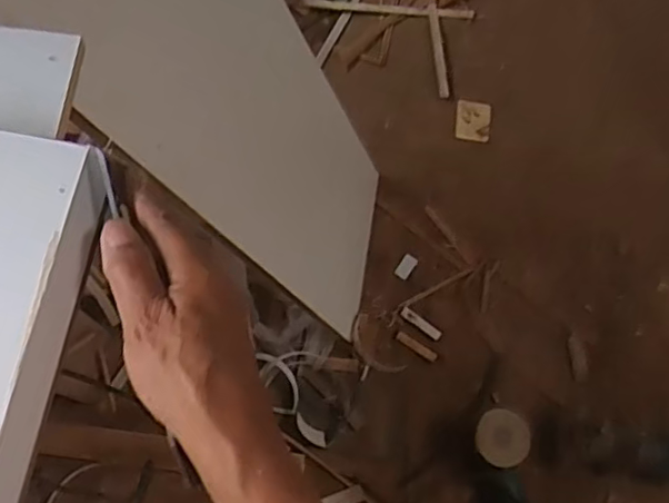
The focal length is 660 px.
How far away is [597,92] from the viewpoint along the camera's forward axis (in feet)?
4.13

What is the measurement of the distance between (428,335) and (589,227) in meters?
0.37

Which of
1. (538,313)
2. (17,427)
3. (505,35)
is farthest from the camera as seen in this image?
(505,35)

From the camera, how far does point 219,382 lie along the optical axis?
0.967 ft

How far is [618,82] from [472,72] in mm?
276

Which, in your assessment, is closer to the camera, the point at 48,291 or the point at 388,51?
the point at 48,291

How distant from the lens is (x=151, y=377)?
11.75 inches

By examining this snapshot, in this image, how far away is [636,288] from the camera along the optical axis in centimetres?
122.8

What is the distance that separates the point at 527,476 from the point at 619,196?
54.4cm

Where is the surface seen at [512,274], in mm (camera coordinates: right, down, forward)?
(332, 42, 1225)

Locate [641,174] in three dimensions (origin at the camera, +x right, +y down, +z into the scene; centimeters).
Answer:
(58.6, -14.7, 125.6)

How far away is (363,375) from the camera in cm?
114.2

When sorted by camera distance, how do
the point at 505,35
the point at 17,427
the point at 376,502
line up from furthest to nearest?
the point at 505,35
the point at 376,502
the point at 17,427

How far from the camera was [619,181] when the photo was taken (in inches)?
48.84

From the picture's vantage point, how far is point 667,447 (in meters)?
1.11

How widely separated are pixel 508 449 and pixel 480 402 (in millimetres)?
140

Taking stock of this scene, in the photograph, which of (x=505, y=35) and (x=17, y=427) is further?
(x=505, y=35)

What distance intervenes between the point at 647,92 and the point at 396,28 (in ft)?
1.65

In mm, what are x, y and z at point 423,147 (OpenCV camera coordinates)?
(171, -199, 1258)

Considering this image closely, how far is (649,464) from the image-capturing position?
1.11 m

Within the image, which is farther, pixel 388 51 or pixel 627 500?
pixel 388 51

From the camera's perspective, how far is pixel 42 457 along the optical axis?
1036 mm

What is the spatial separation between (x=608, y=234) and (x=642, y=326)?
0.590 feet
